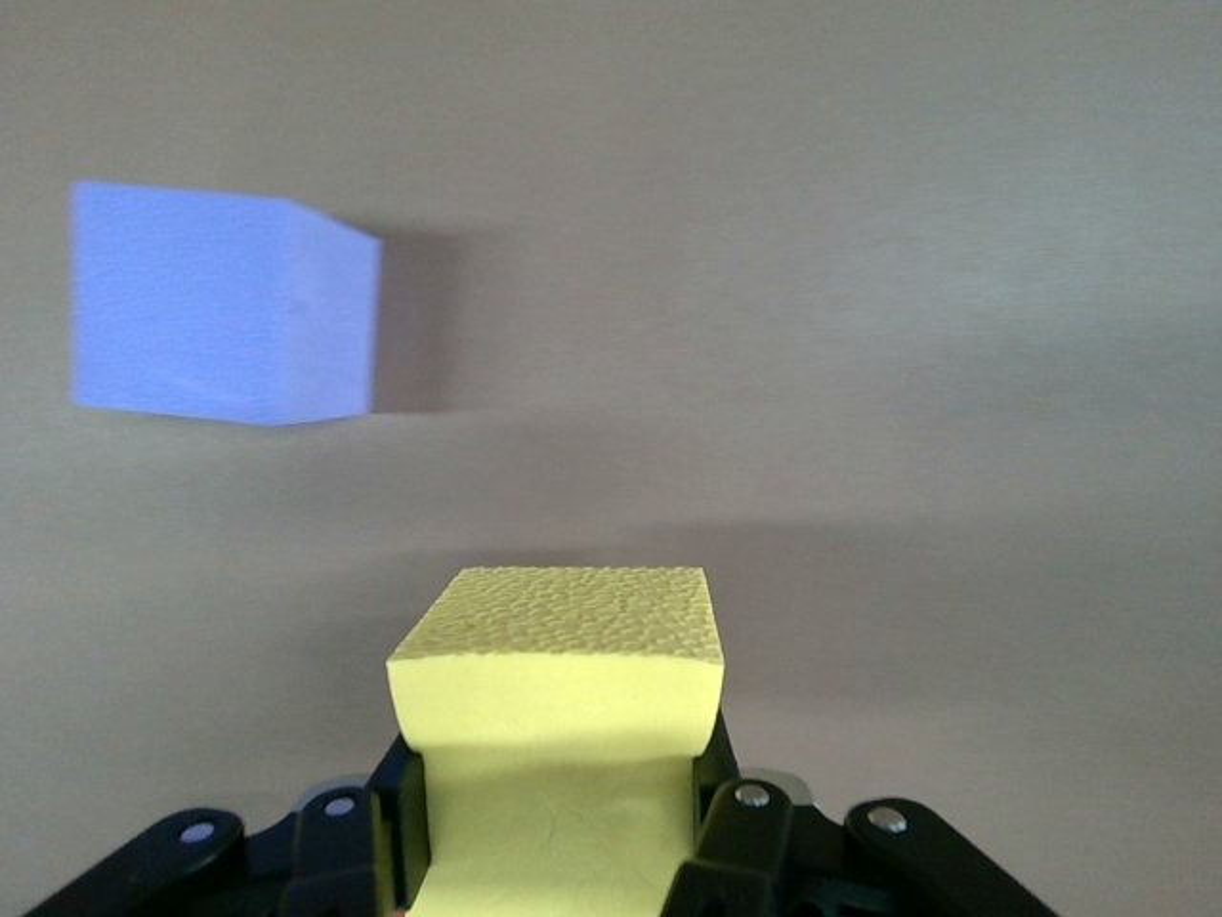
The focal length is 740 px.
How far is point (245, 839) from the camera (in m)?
0.109
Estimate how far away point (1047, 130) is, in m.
0.228
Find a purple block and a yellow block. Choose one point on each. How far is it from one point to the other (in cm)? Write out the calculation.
Purple block: at (226, 306), depth: about 19.3 cm
Yellow block: at (558, 688), depth: about 12.6 cm
Difference across the image: about 12.2 cm
Depth difference = 19.3 - 12.6 = 6.7 cm
Straight-line distance = sqrt(difference across the image^2 + depth difference^2) = sqrt(12.2^2 + 6.7^2) = 13.9 cm
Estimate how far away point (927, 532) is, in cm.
24.5
